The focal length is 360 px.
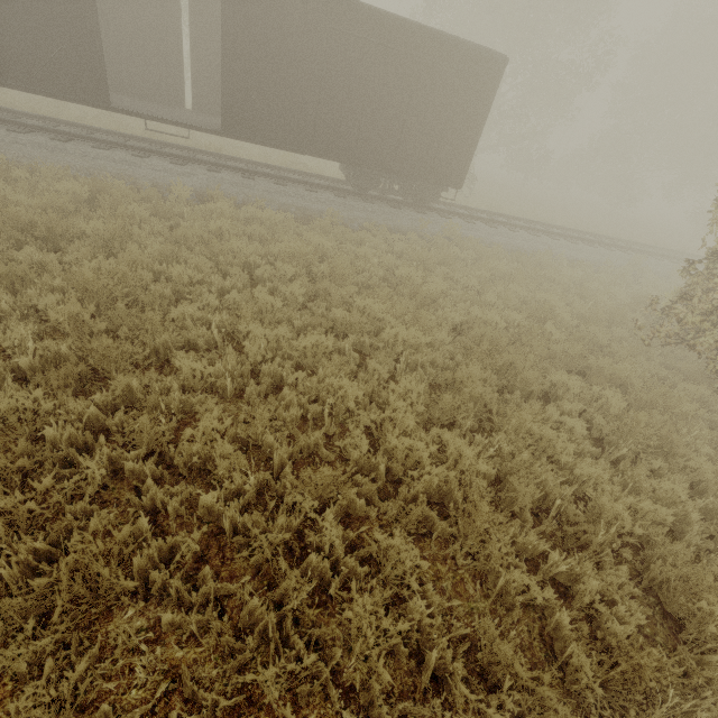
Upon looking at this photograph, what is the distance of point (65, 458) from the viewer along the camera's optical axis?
11.6 feet

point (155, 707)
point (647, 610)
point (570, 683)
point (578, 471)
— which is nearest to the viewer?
point (155, 707)

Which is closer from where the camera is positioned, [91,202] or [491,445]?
[491,445]

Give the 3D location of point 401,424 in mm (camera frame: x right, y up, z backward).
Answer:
(537, -838, -4586)

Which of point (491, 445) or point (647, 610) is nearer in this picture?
point (647, 610)

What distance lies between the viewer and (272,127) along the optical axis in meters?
10.5

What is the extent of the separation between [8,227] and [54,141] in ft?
20.3

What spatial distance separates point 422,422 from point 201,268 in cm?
494

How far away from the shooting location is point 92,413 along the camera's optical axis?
3.80m

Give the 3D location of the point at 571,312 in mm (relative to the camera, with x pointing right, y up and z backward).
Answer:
(5755, 1260, -9719)

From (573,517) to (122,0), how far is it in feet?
55.9

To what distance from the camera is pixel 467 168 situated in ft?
40.2

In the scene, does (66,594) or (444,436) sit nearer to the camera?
(66,594)

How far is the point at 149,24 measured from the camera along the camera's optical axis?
11.1 m

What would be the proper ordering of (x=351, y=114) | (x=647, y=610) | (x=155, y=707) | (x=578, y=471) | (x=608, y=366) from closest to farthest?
1. (x=155, y=707)
2. (x=647, y=610)
3. (x=578, y=471)
4. (x=608, y=366)
5. (x=351, y=114)

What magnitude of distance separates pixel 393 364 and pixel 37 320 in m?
5.16

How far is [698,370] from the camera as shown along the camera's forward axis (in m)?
8.22

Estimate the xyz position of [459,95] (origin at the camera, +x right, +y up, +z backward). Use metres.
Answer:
(3.05, 7.99, -10.90)

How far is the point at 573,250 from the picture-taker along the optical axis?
1503 centimetres

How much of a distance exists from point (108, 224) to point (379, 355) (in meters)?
5.93

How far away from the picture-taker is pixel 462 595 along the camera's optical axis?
11.4 feet

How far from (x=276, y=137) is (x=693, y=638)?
515 inches

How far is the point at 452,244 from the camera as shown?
12.0 meters
